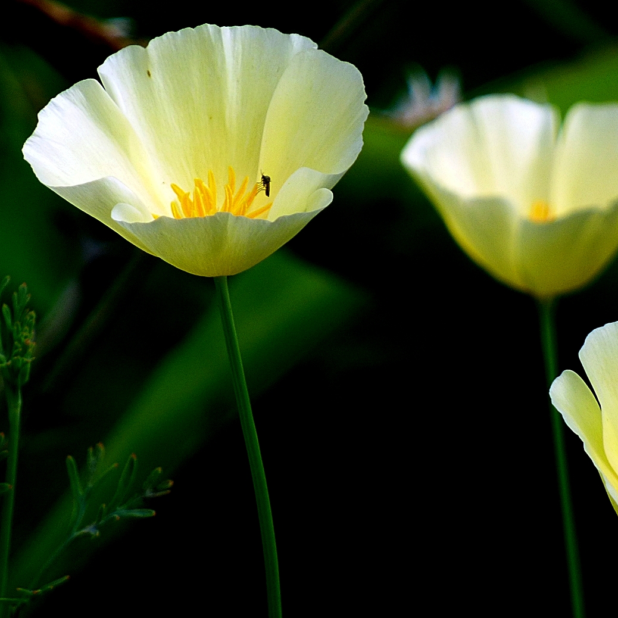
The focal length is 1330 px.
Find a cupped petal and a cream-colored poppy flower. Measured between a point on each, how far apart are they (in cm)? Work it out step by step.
Cupped petal: at (201, 96), depth ≈ 19.5 cm
Cream-colored poppy flower: at (205, 144), depth ≈ 19.8 cm
Gap in the image plane ≈ 0.7 cm
Depth gap = 19.8 - 19.5 = 0.3 cm
Total distance = sqrt(gap in the image plane^2 + depth gap^2) = sqrt(0.7^2 + 0.3^2) = 0.8 cm
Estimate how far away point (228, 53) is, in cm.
19.1
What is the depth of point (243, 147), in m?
0.198
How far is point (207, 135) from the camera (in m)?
0.198
